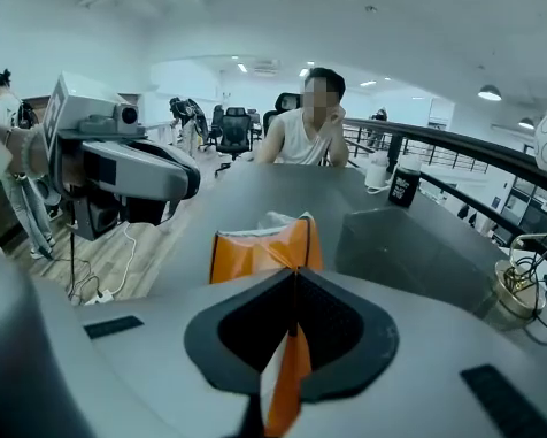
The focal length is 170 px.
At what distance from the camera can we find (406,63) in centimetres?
198.1

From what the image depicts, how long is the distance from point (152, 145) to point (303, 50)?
3.845 metres

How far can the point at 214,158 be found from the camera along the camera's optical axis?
367.8 cm

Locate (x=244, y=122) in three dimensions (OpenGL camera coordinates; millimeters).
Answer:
(-545, 1636, -2707)

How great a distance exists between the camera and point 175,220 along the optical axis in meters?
1.750

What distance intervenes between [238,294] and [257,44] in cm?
408.3

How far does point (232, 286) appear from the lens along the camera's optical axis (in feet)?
0.302

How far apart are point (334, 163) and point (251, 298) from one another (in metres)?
0.978

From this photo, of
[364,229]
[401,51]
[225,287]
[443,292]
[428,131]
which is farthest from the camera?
[401,51]

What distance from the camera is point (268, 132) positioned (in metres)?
0.889

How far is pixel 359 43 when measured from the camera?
6.439 ft

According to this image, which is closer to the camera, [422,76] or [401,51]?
[401,51]

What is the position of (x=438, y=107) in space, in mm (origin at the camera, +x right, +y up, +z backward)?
(4506, 2908, -2862)

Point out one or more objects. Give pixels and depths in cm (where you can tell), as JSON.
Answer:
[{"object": "pack", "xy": [263, 245], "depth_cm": 12.6}, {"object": "orange strip", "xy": [287, 379]}, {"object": "dark box", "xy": [411, 240], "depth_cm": 33.1}]

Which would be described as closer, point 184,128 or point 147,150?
point 147,150

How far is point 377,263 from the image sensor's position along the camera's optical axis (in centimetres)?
28.7

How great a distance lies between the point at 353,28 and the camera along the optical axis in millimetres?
1757

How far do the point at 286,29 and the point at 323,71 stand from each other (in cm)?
308.9
